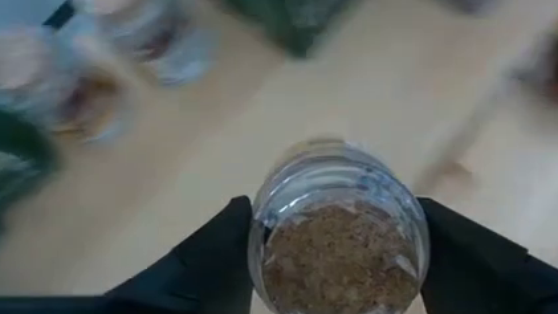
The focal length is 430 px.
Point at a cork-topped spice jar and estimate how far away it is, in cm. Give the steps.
Pixel: (339, 235)
Edges: (264, 184), (408, 305)
Span in the image = sqrt((408 - 264)**2 + (305 - 184)**2) = 188 px
Actual span ~ 3.7 cm
Distance from the camera = focal length * actual span / span in the image = 430 * 3.7 / 188 = 8.5 cm
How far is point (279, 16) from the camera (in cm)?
17.7
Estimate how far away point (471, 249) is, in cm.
7.6
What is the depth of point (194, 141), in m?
0.216
